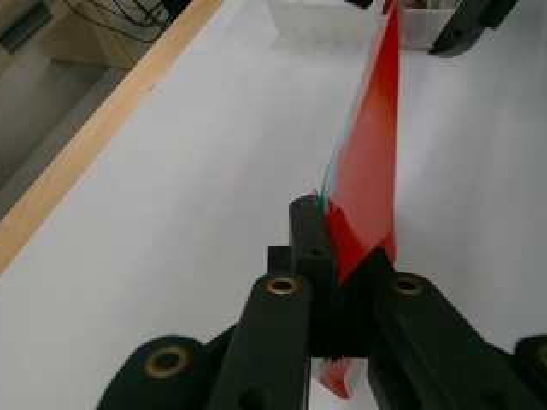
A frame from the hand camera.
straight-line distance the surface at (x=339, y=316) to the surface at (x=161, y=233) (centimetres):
28.2
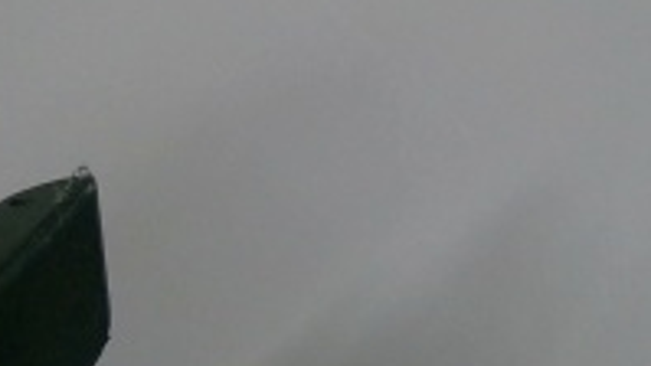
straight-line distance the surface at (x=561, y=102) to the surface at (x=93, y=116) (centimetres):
11.6
